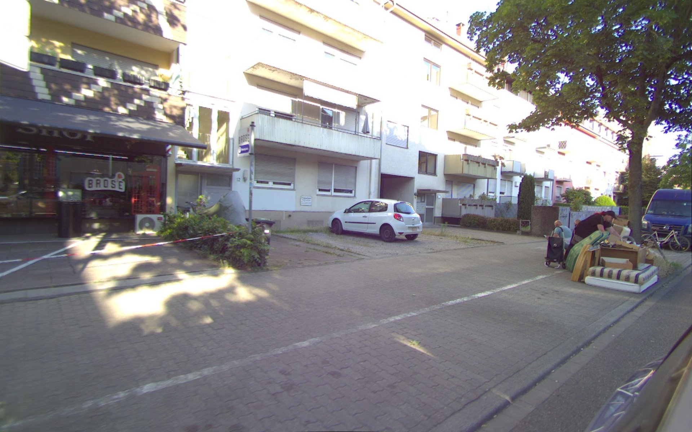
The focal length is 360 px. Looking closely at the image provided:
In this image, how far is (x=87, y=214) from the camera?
11151mm

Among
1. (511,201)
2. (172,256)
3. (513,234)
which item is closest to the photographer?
(172,256)

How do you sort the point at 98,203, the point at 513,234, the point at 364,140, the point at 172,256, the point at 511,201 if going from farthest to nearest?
1. the point at 511,201
2. the point at 513,234
3. the point at 364,140
4. the point at 98,203
5. the point at 172,256

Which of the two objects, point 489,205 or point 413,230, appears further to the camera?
point 489,205

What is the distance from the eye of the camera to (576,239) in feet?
30.0

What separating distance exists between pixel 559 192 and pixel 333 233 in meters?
33.3

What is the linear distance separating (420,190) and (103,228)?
1656cm

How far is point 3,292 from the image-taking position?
496 centimetres

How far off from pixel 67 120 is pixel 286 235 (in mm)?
6754

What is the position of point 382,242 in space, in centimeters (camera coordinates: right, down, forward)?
(141, 98, 1209)

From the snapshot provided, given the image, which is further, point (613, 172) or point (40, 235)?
point (613, 172)

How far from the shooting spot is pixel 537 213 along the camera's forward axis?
18.6 m

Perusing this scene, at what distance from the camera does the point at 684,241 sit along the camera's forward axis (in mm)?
14299

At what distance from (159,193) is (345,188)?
356 inches

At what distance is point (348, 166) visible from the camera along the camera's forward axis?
18.1 meters

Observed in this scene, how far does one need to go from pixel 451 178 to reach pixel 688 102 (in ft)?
46.4

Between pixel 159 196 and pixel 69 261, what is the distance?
5.66 meters

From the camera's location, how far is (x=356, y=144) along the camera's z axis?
1640 centimetres

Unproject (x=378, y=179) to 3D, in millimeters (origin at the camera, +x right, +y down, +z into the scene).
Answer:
(2045, -1712, 19476)

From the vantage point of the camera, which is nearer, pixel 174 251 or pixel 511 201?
pixel 174 251

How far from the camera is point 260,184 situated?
14948mm

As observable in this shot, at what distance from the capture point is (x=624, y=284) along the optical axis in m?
6.93

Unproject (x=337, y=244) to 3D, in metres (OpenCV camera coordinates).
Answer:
(-0.12, 0.97, 10.93)
